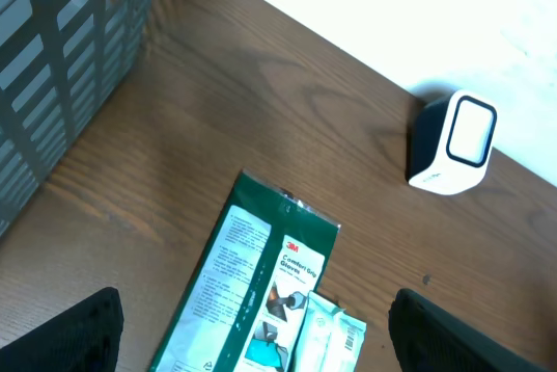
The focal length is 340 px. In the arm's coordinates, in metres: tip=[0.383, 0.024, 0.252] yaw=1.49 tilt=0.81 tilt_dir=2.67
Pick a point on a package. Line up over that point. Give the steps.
Package: pixel (233, 328)
Where the gripper would land: (150, 288)
Gap right in the image: about 0.081 m
Gap up in the image: about -0.038 m
Image right, in the arm's axes = (cos(yaw), sin(yaw)) = (cos(1.49), sin(1.49)) = (0.081, 0.997)
Image up, in the arm's axes = (-sin(yaw), cos(yaw)) = (-0.997, 0.081)
Move = gap right * image right + gap up * image up = 0.081 * (0.081, 0.997) + (-0.038) * (-0.997, 0.081) = (0.044, 0.078) m
New position = tip + move = (0.383, 0.024) + (0.044, 0.078) = (0.427, 0.102) m
Length of the move = sqrt(0.044^2 + 0.078^2) = 0.090 m
Lined up before moving (within 0.02 m)? 0.090 >= 0.02, so no
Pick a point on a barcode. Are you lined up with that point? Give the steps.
Barcode: pixel (351, 328)
Where the gripper would land: (150, 288)
Gap right in the image: about 0.220 m
Gap up in the image: about -0.042 m
Image right, in the arm's axes = (cos(yaw), sin(yaw)) = (cos(1.49), sin(1.49)) = (0.081, 0.997)
Image up, in the arm's axes = (-sin(yaw), cos(yaw)) = (-0.997, 0.081)
Move = gap right * image right + gap up * image up = 0.220 * (0.081, 0.997) + (-0.042) * (-0.997, 0.081) = (0.060, 0.216) m
New position = tip + move = (0.383, 0.024) + (0.060, 0.216) = (0.443, 0.240) m
Length of the move = sqrt(0.060^2 + 0.216^2) = 0.224 m
Lined up (within 0.02 m)? 0.224 >= 0.02, so no
